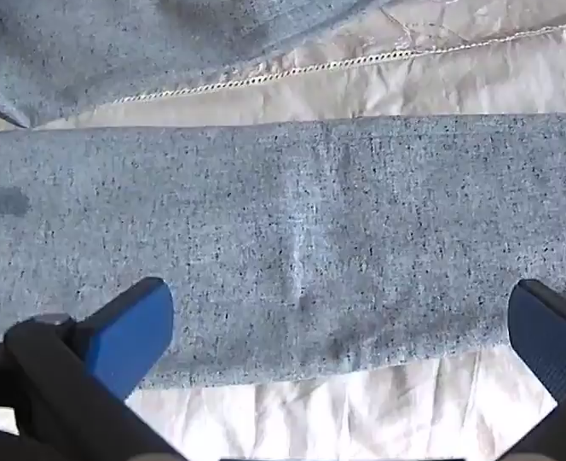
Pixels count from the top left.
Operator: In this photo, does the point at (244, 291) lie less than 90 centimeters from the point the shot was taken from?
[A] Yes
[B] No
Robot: A
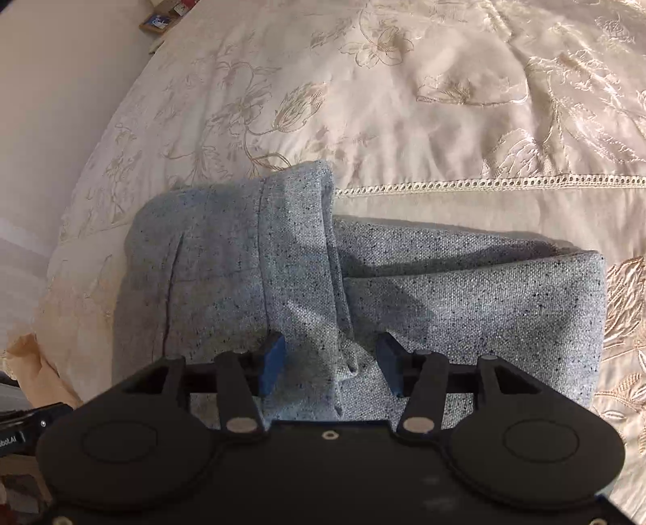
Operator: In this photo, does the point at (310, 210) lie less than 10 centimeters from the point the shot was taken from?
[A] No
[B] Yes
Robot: A
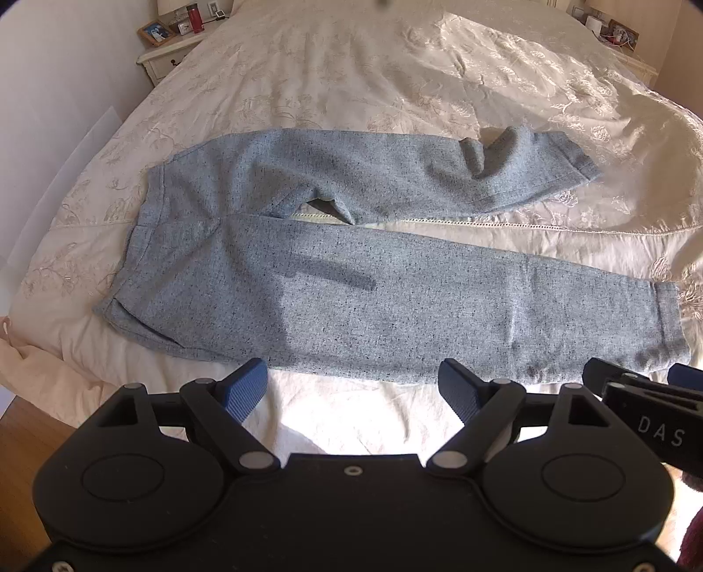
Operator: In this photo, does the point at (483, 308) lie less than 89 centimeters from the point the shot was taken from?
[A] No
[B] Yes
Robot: B
